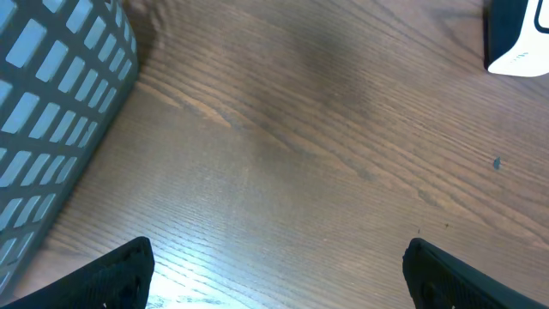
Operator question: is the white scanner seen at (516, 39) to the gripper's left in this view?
No.
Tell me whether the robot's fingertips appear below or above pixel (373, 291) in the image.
Above.
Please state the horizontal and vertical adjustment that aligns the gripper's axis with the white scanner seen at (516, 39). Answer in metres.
Right: 0.282m, then up: 0.052m.
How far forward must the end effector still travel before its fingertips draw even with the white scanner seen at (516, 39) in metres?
0.281m.
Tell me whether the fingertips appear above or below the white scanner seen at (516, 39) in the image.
Below.
